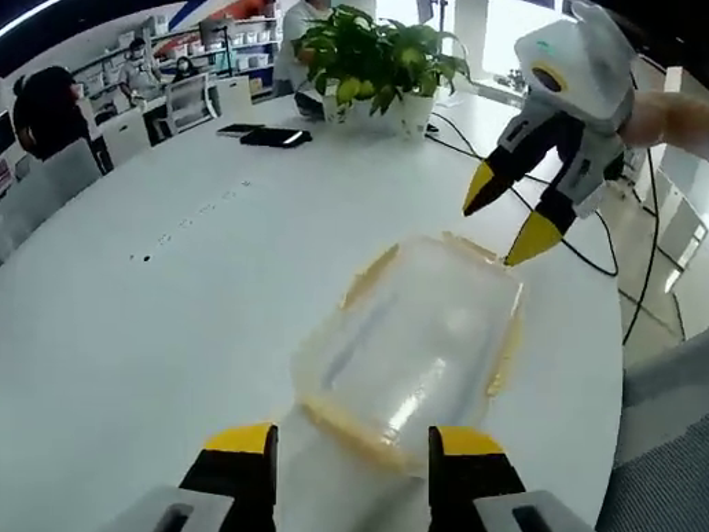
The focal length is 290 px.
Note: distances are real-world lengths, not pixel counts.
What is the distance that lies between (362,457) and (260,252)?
0.806ft

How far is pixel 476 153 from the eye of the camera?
60.9 centimetres

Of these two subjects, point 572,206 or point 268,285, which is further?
point 268,285

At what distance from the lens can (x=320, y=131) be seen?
0.660 m

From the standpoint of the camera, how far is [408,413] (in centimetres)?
20.0

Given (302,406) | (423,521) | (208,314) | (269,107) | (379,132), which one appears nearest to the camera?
(423,521)

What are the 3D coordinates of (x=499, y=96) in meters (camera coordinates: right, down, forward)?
(1.610, -1.952, 2.584)

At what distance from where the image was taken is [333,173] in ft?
1.571

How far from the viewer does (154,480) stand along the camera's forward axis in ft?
0.457

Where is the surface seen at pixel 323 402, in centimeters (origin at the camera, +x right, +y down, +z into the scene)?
(-2.4, 10.4, 20.5)

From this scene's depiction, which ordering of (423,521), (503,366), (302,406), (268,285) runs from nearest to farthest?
(423,521)
(302,406)
(503,366)
(268,285)

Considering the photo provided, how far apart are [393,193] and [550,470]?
0.407 meters

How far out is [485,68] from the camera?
377.2 centimetres

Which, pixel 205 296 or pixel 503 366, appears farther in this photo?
pixel 205 296

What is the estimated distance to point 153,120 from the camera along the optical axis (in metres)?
2.061

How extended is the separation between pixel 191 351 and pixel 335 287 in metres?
0.155

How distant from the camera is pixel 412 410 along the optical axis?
0.202 m

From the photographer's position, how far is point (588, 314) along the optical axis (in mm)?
274

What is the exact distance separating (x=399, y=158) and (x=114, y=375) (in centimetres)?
56.6

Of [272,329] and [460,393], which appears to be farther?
[272,329]

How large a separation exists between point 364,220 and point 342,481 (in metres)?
0.301

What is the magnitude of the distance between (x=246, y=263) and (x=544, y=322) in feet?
1.116

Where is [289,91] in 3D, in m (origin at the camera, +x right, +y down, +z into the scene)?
(-0.322, -0.880, 1.244)
